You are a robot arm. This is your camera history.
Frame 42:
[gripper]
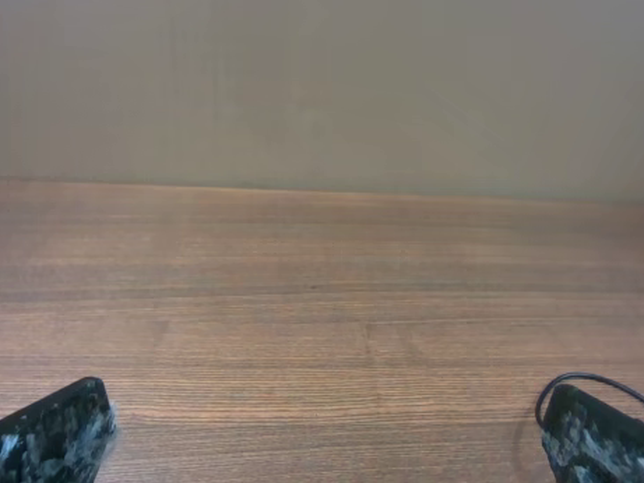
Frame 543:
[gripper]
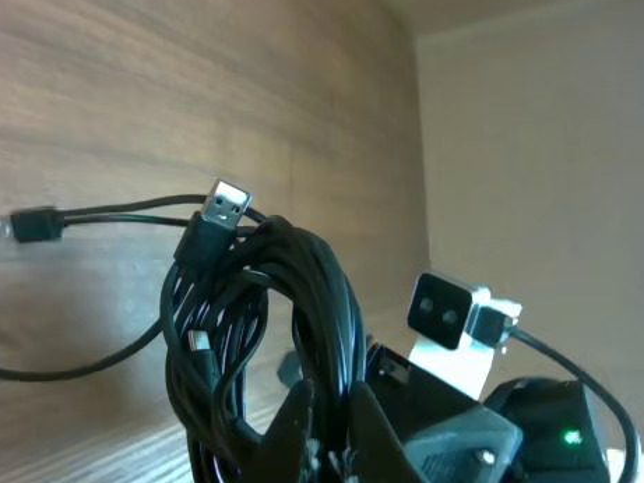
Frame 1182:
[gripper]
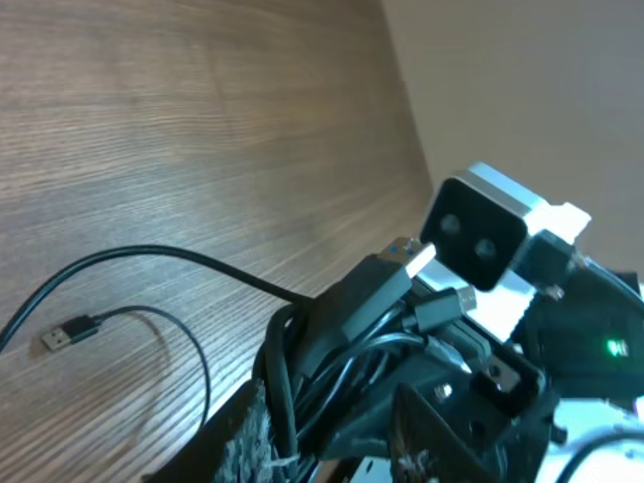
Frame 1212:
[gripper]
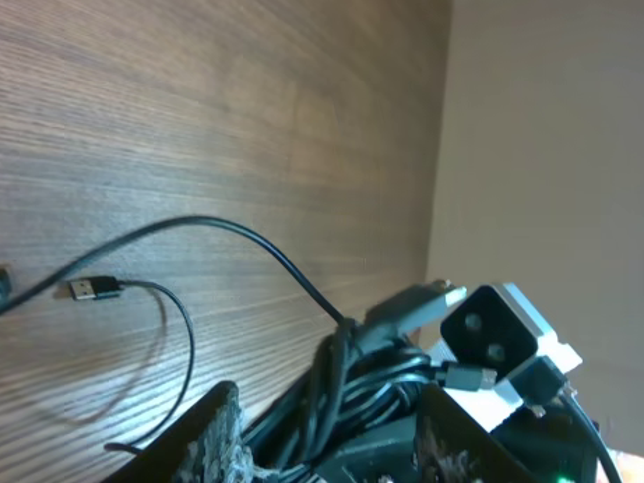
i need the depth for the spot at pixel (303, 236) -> ~0.491 meters.
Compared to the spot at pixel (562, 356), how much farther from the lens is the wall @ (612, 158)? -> ~0.493 meters.
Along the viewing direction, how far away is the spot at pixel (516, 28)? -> ~0.770 meters.
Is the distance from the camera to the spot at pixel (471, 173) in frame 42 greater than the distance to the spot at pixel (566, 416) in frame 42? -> Yes.
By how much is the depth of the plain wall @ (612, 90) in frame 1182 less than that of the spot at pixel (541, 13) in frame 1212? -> 0.103 meters.
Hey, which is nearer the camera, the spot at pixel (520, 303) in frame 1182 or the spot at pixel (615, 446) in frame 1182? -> The spot at pixel (520, 303) in frame 1182.
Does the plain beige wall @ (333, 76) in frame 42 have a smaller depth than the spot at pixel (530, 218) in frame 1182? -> No.
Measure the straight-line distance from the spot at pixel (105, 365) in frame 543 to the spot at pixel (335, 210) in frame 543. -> ~0.341 meters.
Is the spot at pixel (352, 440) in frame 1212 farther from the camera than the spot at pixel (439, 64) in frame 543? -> No.
